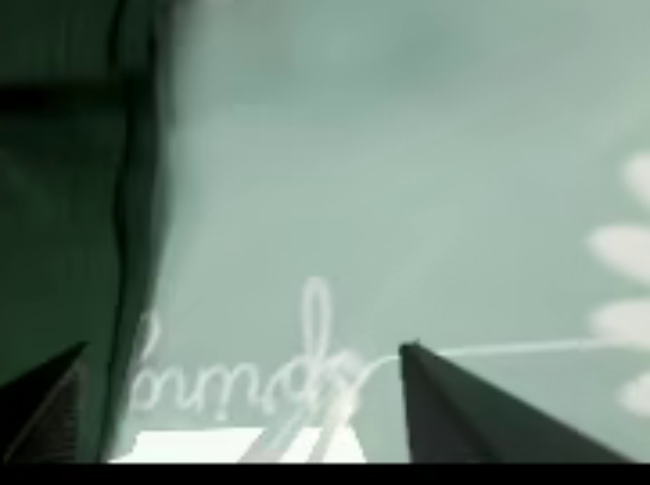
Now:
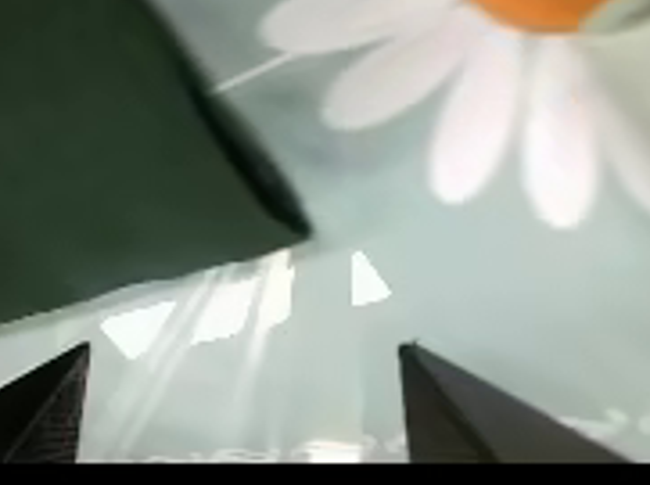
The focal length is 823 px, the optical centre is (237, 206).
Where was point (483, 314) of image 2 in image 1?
out of view
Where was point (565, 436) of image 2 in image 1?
on the gripper
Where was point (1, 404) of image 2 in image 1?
on the gripper
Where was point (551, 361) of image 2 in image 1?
out of view
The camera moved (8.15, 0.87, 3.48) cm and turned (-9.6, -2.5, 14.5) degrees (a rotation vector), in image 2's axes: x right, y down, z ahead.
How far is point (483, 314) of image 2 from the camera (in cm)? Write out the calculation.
Match in image 1: out of view, so can't triangulate
Estimated depth: about 21.6 cm
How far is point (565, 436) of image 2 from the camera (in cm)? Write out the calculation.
Match in image 1: it moves with the camera, so can't triangulate
Estimated depth: about 14.2 cm
